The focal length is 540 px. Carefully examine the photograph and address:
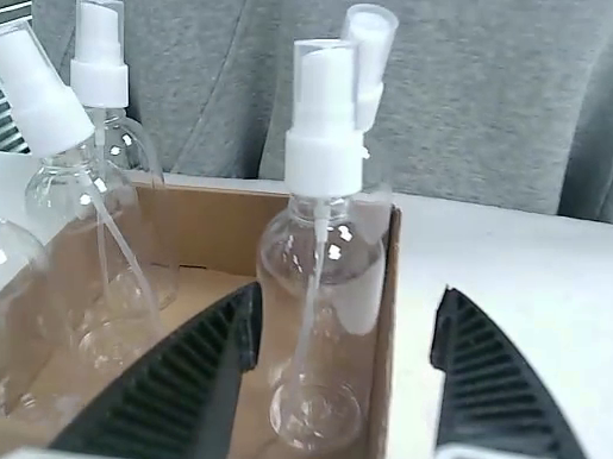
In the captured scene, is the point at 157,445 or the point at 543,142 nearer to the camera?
the point at 157,445

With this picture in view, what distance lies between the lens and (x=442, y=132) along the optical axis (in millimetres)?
332

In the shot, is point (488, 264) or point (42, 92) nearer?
point (42, 92)

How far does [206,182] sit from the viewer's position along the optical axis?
15.71 inches

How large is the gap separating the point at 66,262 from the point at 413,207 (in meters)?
0.23

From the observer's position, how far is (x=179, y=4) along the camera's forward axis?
1.085 feet

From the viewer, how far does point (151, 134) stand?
1.312 feet

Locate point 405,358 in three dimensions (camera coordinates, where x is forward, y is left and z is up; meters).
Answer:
(0.257, -0.047, -0.062)

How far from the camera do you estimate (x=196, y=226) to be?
11.15 inches

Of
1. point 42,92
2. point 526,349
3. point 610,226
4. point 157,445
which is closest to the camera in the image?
point 157,445

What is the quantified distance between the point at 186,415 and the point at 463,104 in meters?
0.27

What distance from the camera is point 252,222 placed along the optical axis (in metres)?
0.28

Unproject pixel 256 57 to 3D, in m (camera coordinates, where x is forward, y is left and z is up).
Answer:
(0.339, 0.031, 0.108)

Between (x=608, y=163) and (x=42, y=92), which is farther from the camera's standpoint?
(x=608, y=163)

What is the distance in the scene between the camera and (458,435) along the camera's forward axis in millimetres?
83

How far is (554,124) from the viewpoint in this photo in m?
0.31

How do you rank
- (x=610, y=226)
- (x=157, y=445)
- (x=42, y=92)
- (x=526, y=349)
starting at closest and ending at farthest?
(x=157, y=445)
(x=42, y=92)
(x=526, y=349)
(x=610, y=226)

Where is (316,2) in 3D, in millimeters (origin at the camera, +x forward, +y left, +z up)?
(303, -5, 127)

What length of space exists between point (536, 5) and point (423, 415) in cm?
21.2

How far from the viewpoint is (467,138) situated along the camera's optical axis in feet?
1.08

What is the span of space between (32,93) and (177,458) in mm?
139

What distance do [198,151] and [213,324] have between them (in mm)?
292

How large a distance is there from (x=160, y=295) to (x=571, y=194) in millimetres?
267
